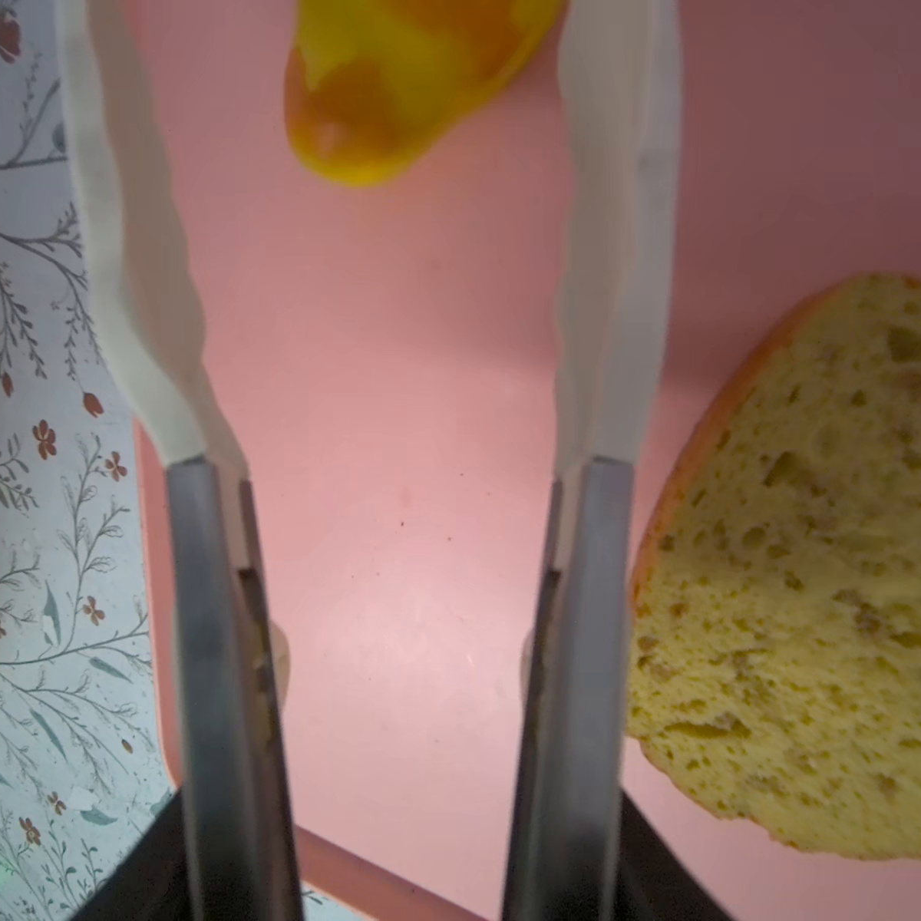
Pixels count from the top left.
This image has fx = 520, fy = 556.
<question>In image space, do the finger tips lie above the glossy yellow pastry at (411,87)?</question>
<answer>No.</answer>
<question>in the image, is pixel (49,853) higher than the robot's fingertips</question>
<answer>No.</answer>
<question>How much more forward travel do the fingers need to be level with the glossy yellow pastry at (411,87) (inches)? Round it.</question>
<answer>3 in in the pointing direction.</answer>
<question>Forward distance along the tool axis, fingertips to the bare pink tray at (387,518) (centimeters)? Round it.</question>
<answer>Close to 8 cm.</answer>
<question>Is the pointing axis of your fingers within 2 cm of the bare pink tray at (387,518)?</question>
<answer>Yes.</answer>
